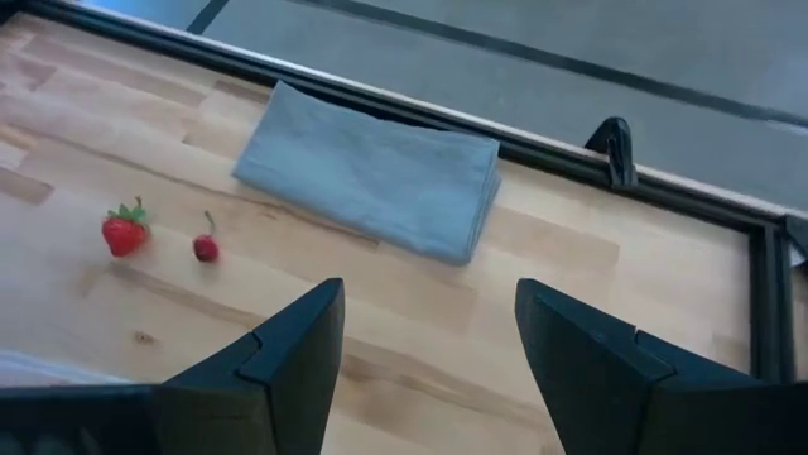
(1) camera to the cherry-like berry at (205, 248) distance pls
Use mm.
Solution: 357 mm.
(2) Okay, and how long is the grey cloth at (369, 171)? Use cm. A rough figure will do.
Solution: 24 cm.
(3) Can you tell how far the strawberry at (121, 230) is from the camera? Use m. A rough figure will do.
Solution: 0.35 m.
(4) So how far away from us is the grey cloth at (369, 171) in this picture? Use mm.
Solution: 407 mm.
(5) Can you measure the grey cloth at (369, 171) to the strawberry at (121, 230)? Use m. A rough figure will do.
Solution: 0.22 m.
